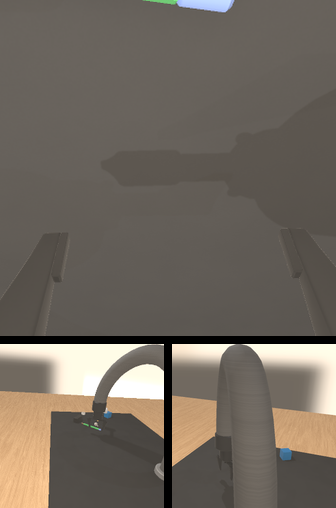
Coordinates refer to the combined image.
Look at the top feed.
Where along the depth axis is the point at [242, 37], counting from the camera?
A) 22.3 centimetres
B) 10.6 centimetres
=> B
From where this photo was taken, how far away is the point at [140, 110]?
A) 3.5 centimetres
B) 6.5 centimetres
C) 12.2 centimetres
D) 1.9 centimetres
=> C
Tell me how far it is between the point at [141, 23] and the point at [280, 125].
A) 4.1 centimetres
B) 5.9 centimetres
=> B
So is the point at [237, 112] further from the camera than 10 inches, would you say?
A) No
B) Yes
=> A
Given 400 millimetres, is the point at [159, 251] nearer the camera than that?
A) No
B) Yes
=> B
